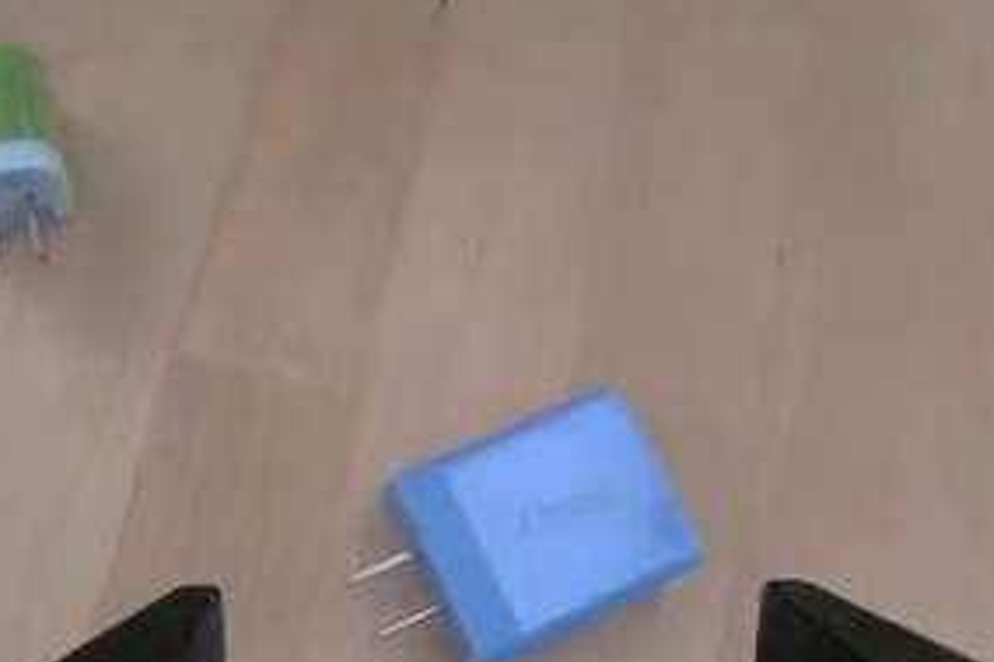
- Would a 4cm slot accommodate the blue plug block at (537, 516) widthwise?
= No
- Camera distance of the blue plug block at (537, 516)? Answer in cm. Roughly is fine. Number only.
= 24
